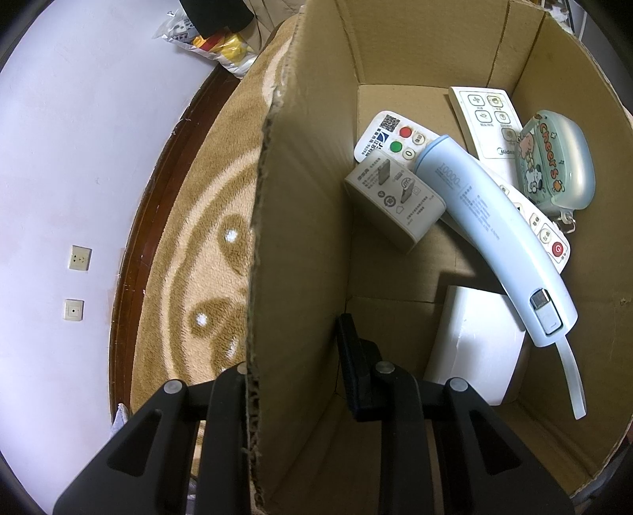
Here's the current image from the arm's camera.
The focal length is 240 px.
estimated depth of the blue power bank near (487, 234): 3.5 inches
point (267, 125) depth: 2.0 inches
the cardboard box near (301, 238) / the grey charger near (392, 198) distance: 2.0 inches
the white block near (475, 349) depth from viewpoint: 3.6 inches
